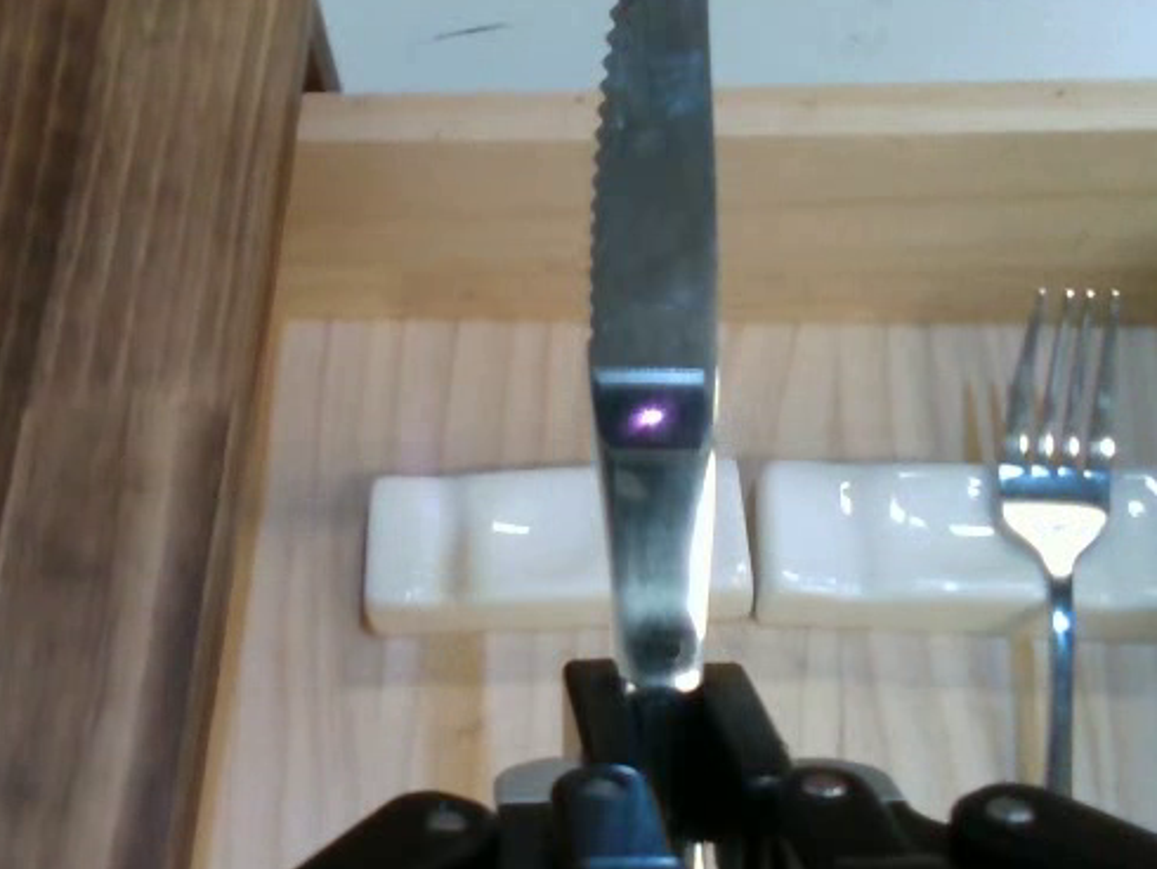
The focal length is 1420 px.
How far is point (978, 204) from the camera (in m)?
0.368
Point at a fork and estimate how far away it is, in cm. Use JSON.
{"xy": [1059, 414], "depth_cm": 37.8}
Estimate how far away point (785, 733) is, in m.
0.380
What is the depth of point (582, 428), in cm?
42.3
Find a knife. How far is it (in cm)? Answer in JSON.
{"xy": [655, 154], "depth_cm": 15.2}
